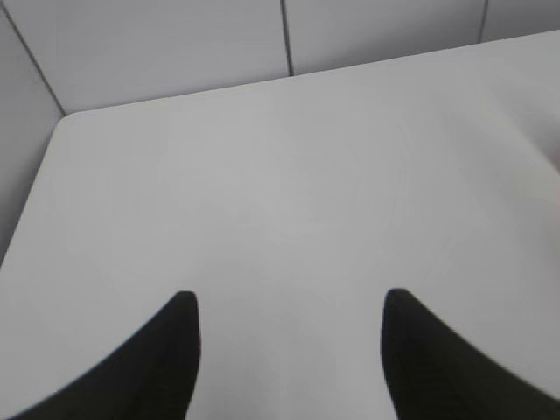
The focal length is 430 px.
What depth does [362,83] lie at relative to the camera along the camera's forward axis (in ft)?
2.19

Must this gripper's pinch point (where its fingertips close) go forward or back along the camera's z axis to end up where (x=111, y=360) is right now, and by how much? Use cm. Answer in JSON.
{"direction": "back", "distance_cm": 3.6}

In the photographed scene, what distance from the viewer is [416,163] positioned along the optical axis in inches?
20.70

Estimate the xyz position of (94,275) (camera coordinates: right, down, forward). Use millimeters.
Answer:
(-194, 83, 454)

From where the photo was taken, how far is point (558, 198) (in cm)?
46.5

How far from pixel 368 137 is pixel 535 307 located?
27.9 centimetres

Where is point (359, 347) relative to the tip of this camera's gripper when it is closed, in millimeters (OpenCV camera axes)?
(65, 95, 250)

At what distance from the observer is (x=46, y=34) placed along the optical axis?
2.039ft

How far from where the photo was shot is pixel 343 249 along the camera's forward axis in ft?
1.46

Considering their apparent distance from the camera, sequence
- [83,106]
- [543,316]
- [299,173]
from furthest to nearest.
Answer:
[83,106]
[299,173]
[543,316]

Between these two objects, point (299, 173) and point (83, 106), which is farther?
point (83, 106)

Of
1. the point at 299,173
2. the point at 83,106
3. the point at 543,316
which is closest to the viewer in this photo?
the point at 543,316

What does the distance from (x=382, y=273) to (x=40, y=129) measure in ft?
1.77

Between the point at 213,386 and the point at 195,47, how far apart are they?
1.661 feet

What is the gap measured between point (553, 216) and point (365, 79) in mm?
338

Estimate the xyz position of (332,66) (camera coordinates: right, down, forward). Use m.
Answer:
(0.091, -0.222, 0.744)

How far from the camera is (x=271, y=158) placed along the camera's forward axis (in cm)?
56.0

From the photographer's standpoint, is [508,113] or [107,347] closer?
[107,347]

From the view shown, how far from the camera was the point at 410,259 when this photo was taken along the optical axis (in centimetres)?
42.8

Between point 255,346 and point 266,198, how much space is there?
7.20 inches

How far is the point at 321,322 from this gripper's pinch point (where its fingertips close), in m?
0.28

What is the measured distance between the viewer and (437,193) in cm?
48.7

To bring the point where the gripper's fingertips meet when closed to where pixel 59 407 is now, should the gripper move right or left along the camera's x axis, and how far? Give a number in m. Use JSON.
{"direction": "left", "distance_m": 0.038}

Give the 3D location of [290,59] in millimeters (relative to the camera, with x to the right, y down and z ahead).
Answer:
(18, -227, 720)

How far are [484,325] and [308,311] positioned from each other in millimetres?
151

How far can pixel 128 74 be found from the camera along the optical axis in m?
0.68

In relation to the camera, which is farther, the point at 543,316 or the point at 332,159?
the point at 332,159
